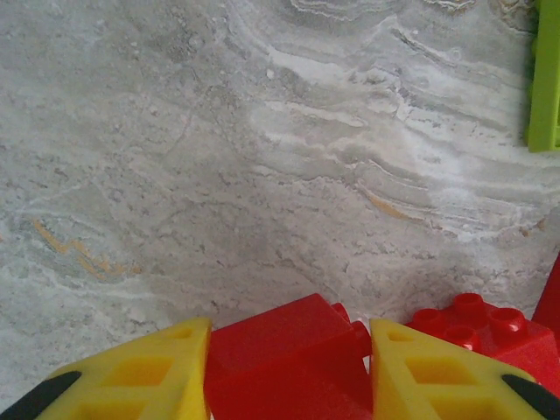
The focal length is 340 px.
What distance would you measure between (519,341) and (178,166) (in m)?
0.110

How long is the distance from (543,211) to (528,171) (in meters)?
0.017

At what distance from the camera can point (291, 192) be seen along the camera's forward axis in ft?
0.366

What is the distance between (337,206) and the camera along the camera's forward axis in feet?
0.376

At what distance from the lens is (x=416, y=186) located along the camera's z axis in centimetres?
12.0

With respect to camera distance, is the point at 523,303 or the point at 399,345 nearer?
the point at 399,345

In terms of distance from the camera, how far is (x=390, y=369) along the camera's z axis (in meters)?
0.070

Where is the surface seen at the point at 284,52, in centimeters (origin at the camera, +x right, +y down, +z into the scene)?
(0.0, -5.0, 10.9)

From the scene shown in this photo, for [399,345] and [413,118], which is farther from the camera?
[413,118]

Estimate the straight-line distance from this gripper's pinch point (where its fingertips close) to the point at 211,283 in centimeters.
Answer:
3.1

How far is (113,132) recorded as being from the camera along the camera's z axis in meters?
0.101

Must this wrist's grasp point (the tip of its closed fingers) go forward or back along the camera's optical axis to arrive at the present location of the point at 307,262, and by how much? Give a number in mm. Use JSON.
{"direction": "forward", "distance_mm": 21}

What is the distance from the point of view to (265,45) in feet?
0.353

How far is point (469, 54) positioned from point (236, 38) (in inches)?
3.23

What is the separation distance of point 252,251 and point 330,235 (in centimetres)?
2.6

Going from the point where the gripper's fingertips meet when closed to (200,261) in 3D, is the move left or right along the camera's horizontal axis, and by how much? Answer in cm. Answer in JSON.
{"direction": "left", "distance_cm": 2.7}

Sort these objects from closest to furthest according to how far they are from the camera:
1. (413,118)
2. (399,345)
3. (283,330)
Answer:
1. (399,345)
2. (283,330)
3. (413,118)

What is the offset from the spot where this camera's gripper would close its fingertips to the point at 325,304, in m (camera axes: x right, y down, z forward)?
(0.011, -0.007, 0.011)

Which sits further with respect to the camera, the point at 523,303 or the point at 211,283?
the point at 523,303

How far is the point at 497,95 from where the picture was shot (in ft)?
0.406

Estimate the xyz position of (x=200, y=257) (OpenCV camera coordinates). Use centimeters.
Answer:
(-2.6, 1.5, 10.7)

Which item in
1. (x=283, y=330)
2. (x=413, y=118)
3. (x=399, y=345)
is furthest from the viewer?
(x=413, y=118)

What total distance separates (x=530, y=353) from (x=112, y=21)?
0.499ft

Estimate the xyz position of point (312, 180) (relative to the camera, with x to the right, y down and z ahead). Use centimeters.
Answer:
(0.9, -1.0, 11.3)

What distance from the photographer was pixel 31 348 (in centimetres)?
9.9

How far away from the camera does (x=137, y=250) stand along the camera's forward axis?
104 mm

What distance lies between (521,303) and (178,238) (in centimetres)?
12.9
